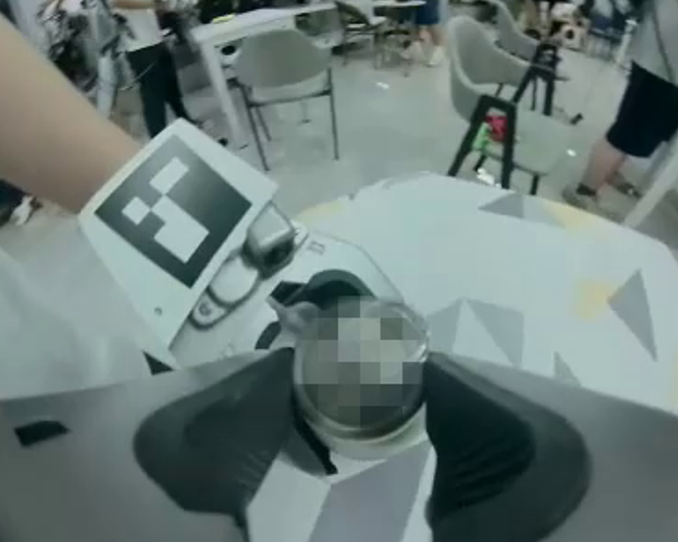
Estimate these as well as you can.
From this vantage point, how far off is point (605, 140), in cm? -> about 78.7 cm
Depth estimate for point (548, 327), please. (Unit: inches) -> about 8.7 in
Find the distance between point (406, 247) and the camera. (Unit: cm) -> about 29.4 cm
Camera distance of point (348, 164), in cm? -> about 151.5 cm
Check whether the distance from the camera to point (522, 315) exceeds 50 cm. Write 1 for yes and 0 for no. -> 0
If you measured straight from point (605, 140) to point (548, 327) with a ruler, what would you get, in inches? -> about 49.4 in
